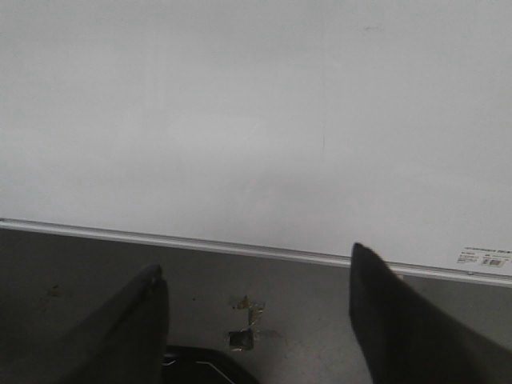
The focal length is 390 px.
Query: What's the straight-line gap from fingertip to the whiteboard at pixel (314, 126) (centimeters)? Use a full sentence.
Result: The Euclidean distance from the gripper fingertips to the whiteboard at pixel (314, 126) is 22.2 cm.
